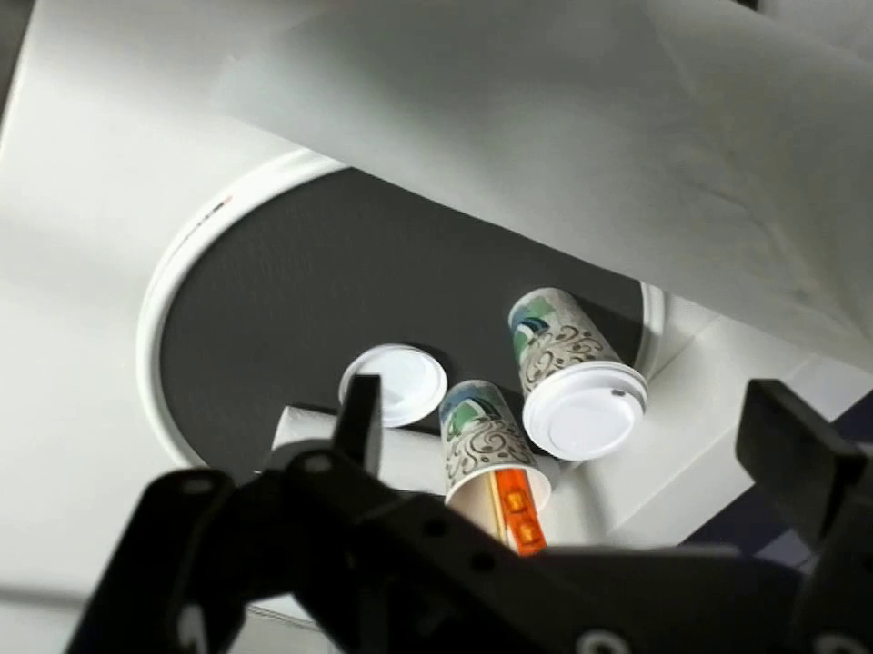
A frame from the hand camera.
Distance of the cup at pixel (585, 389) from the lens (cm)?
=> 45.2
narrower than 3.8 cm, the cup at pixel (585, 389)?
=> no
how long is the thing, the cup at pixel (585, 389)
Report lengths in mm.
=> 135
